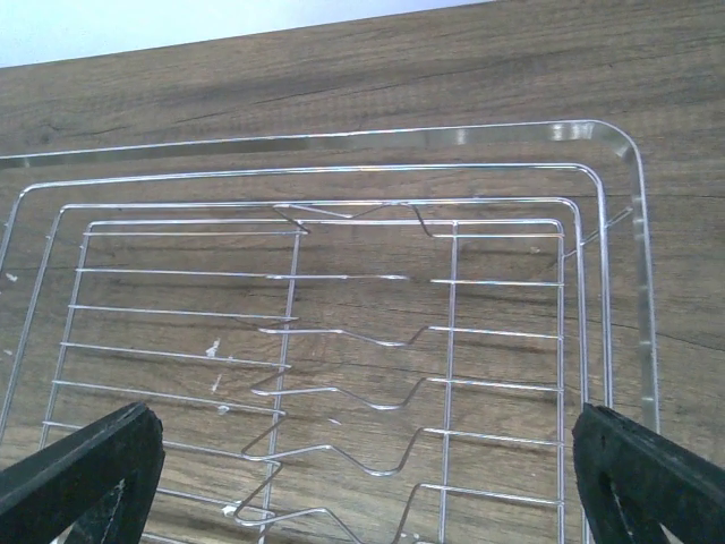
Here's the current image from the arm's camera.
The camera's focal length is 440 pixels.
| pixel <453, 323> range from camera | 30 cm |
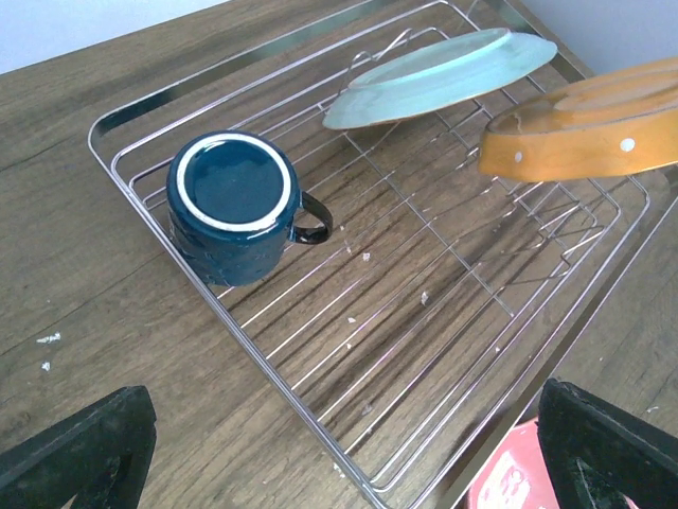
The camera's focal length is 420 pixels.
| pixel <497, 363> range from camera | 39 cm |
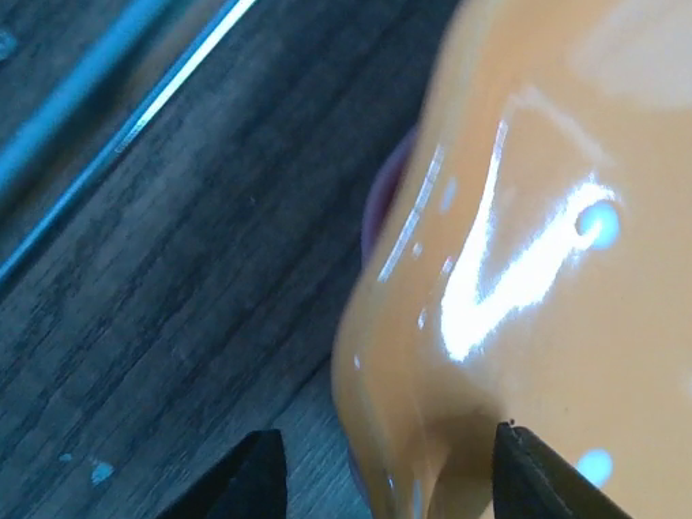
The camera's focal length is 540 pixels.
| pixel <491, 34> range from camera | 11 cm |
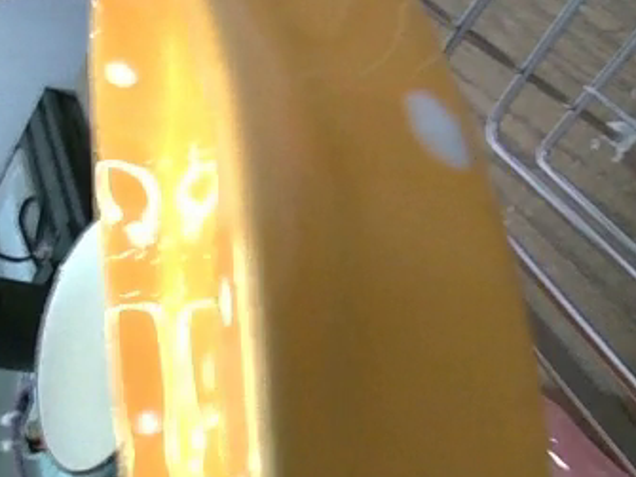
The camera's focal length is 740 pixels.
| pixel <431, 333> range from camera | 7 cm |
